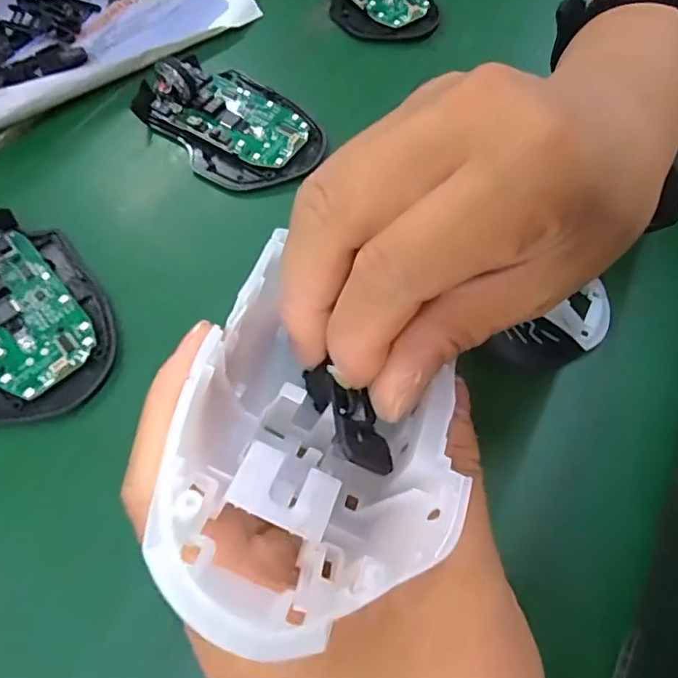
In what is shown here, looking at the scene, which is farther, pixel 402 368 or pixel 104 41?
pixel 104 41

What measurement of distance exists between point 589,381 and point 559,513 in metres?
0.066

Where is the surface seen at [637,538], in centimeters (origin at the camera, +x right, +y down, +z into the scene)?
(13.7, 8.9, 24.8)

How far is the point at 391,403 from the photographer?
0.453 feet

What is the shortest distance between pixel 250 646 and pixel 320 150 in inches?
10.73

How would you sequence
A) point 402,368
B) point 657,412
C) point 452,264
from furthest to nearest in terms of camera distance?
point 657,412 → point 402,368 → point 452,264

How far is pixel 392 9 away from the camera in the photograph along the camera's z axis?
35.6cm

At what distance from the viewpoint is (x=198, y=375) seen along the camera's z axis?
12.5cm

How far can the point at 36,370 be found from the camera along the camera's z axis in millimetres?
270

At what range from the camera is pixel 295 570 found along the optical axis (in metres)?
0.133

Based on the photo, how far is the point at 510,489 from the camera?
0.272 meters

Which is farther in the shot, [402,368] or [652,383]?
[652,383]

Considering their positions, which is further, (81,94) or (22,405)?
(81,94)

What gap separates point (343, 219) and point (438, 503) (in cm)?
6.7

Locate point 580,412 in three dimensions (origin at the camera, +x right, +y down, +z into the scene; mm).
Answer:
(124, 36, 273)

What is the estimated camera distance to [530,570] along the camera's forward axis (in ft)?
0.840

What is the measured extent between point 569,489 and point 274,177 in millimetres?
225

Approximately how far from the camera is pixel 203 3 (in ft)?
1.185

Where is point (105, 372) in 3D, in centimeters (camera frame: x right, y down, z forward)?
(-10.5, 1.2, 27.5)

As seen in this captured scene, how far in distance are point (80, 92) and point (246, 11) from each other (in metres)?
0.122

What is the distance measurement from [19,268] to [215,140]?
11.8 centimetres

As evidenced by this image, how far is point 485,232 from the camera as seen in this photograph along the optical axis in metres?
0.110

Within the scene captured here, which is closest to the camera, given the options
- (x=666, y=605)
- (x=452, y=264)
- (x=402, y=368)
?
(x=452, y=264)
